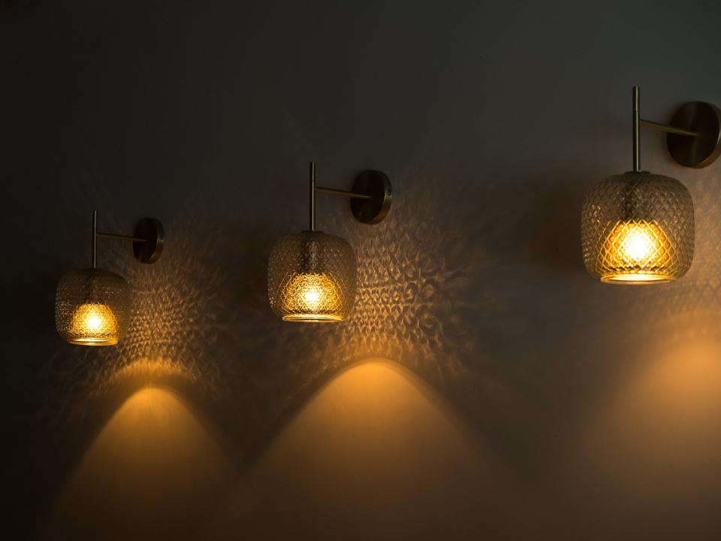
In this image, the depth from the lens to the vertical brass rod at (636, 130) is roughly 2.12 metres.
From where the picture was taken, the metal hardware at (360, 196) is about 2.61 metres away.
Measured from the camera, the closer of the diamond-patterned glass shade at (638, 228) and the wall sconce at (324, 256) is the diamond-patterned glass shade.
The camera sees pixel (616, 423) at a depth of 2.25 metres.
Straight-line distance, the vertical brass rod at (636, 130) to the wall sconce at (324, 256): 0.66 metres.
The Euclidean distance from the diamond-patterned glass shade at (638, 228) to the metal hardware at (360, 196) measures 0.73 metres.
